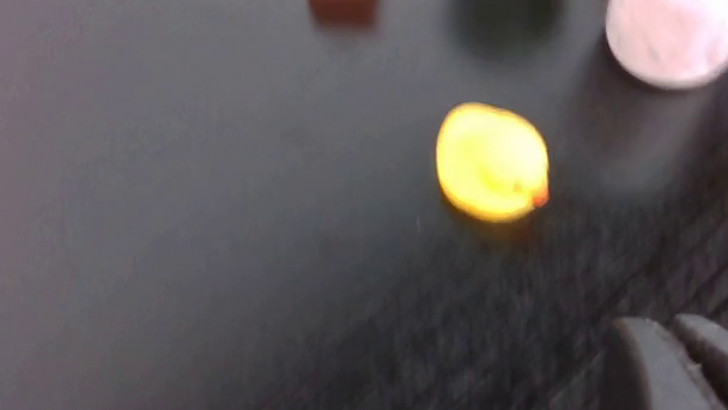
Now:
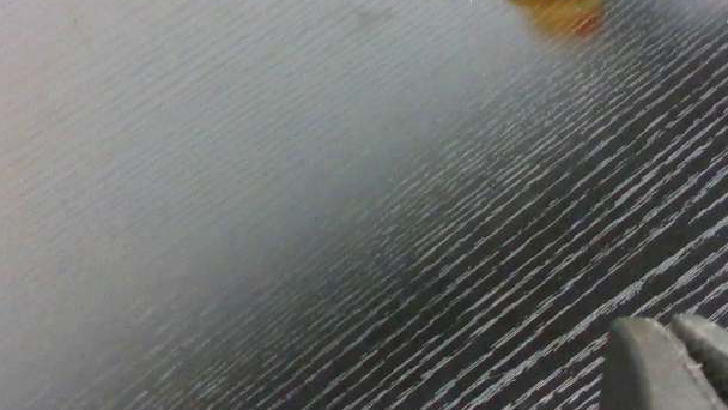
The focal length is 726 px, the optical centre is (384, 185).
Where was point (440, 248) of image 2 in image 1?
out of view
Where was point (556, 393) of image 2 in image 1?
out of view
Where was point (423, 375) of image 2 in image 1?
out of view
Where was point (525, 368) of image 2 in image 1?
out of view
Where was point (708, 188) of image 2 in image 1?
hidden
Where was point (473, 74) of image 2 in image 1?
[424, 297]
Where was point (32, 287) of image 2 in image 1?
out of view
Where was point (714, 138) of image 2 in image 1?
hidden
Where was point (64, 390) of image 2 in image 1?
out of view
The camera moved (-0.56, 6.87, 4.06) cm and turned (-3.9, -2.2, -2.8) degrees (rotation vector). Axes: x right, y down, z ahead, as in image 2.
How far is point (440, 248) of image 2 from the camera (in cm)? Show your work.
In image 1: out of view, so can't triangulate
Estimated depth ≈ 24.7 cm
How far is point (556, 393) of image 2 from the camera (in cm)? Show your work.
In image 1: out of view, so can't triangulate
Estimated depth ≈ 22.8 cm
